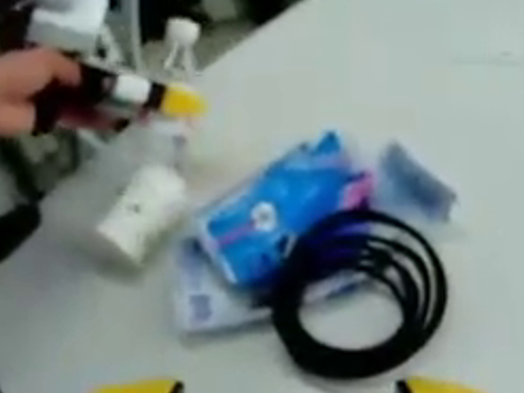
Q: Along the camera's axes, how far is it from the bottle at column 145, row 204 to the blue packet at column 276, row 209 in each of left/right, up/down and forward/back?
A: 0.109 meters right, 0.002 meters down and 0.020 meters back
Q: Is the width of the bottle too great for fingers that open to 0.1 meters?
A: no
